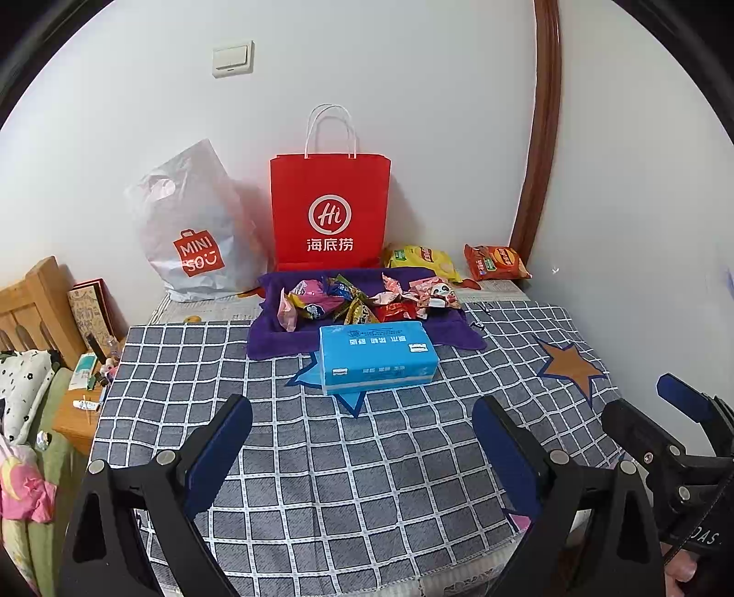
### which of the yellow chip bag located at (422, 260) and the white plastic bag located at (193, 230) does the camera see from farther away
the yellow chip bag

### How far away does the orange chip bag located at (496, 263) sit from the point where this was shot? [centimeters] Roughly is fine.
approximately 70 cm

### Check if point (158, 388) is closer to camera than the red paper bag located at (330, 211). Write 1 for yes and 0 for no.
1

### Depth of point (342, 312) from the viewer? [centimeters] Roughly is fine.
approximately 49 cm

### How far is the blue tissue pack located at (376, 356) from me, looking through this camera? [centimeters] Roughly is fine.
approximately 37 cm

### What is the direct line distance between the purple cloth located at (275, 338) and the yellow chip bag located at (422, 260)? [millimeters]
approximately 405 mm

